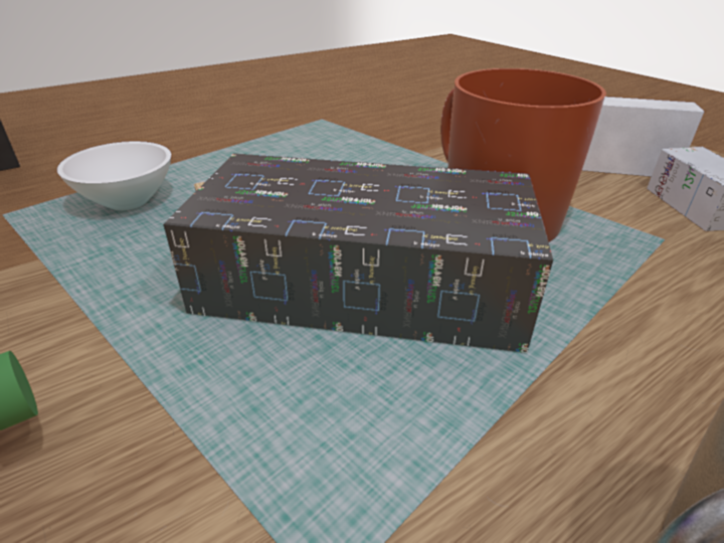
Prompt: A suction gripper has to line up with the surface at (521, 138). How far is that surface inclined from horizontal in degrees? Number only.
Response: 89

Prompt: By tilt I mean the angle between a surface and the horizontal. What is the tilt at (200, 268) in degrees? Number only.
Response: 90

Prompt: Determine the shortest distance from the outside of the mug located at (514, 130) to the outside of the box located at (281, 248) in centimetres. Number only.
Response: 0.6

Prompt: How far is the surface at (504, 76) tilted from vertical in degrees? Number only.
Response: 1

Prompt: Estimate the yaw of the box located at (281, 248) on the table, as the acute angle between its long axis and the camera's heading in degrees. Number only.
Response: 81

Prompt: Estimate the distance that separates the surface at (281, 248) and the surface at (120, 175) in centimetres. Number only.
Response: 24.6

